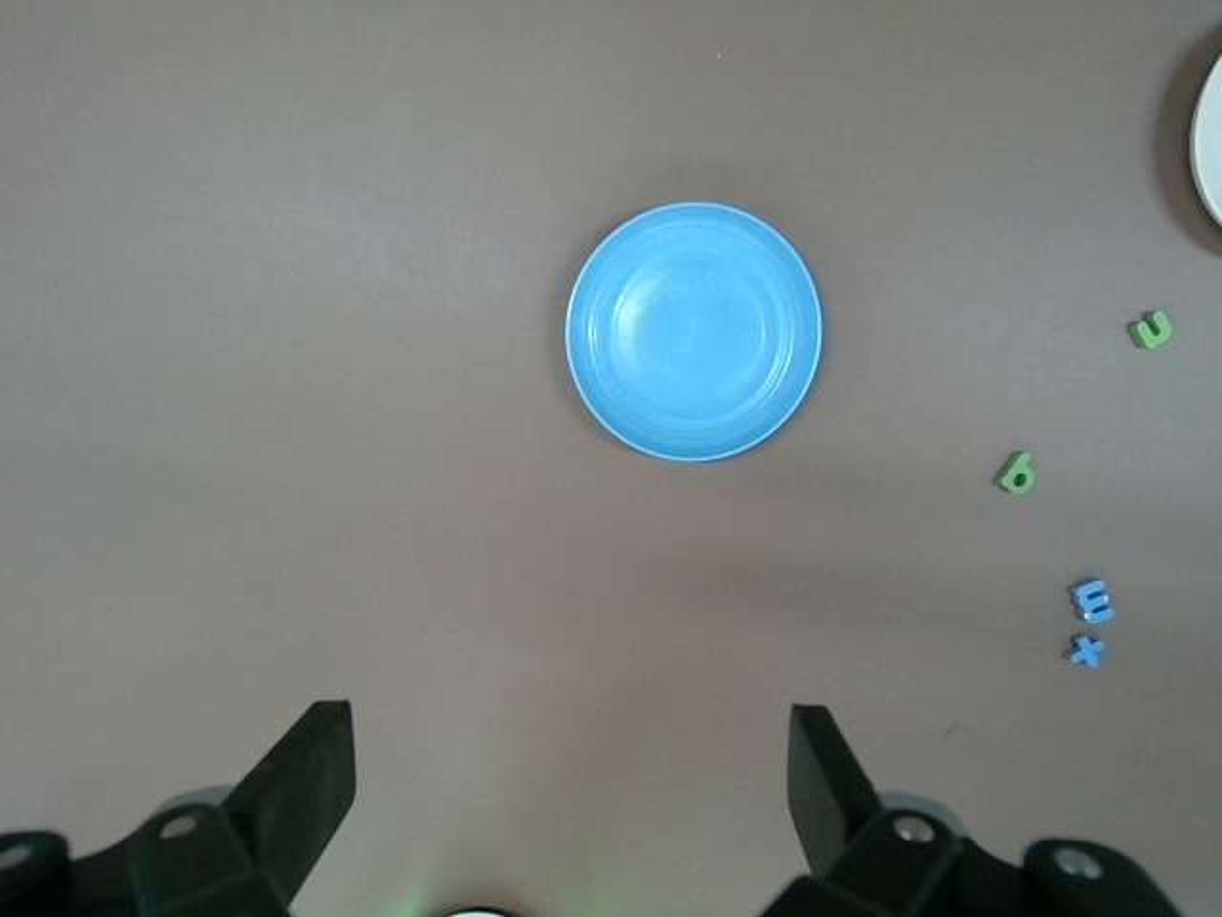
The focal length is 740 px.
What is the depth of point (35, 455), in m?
0.627
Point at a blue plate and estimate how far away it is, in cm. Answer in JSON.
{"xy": [694, 335], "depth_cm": 59.7}
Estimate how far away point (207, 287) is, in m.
0.603
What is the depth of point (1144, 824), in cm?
66.9
